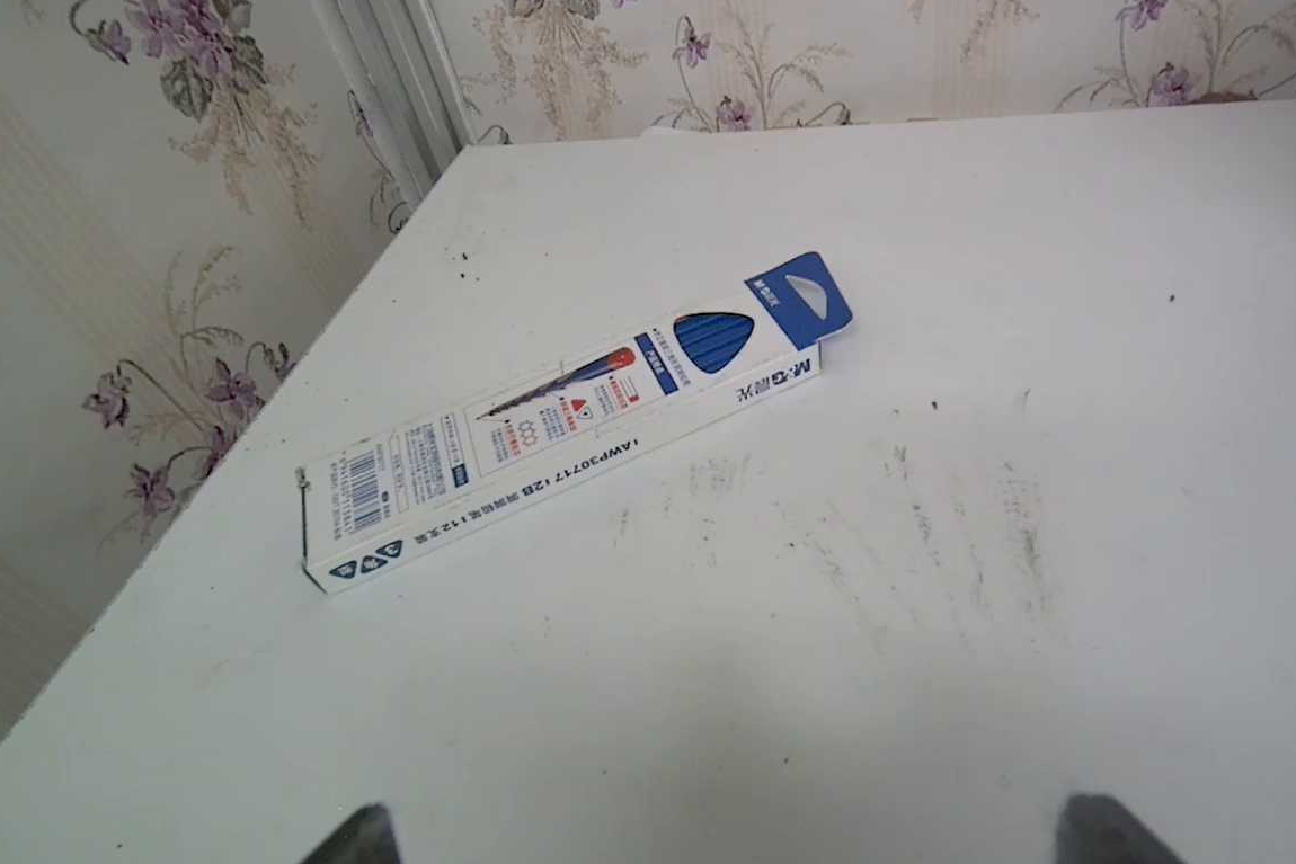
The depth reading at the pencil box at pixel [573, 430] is 261 mm.
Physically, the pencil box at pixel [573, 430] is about 198 mm in length.
